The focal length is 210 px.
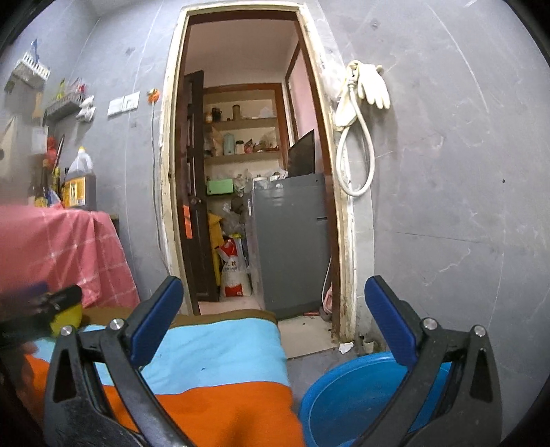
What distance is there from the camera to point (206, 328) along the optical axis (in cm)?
28.7

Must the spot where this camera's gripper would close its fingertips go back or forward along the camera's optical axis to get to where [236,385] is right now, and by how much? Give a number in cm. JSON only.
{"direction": "forward", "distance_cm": 2.6}

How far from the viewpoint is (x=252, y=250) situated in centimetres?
135.6

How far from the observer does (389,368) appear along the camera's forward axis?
10.60 inches

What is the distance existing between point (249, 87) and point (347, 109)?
1.686 metres

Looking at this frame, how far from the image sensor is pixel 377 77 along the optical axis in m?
0.559

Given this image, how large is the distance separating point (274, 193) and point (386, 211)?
24.41 inches

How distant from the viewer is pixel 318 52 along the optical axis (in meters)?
0.800

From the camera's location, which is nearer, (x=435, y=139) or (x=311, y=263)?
(x=435, y=139)

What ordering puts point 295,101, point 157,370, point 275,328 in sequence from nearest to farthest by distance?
point 157,370 < point 275,328 < point 295,101

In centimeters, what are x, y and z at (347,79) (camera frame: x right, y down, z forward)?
(30.0, -55.1, 66.2)

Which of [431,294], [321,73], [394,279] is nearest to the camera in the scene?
[431,294]

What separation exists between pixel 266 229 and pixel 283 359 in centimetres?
96.0

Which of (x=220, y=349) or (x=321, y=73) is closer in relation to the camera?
(x=220, y=349)

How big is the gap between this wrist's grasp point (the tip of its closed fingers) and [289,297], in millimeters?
1152

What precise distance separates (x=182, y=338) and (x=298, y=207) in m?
1.002

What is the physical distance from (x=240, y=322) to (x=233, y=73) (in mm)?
2400

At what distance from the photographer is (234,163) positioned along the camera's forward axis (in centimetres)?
207.0

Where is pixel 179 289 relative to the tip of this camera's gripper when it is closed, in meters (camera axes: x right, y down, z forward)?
(-0.052, 0.002, -0.025)

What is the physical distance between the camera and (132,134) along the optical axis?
2.289 ft

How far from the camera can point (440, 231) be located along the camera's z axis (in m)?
0.462

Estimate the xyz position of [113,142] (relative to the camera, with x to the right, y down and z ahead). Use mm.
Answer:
(-681, -332, 682)

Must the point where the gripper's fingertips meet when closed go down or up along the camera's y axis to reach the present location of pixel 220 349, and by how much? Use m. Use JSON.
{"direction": "down", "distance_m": 0.128}

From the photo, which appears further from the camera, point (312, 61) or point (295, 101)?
point (295, 101)

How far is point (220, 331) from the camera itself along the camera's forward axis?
10.77 inches

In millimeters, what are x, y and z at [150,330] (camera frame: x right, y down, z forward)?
(-52, 48, 71)

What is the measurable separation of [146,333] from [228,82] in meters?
2.415
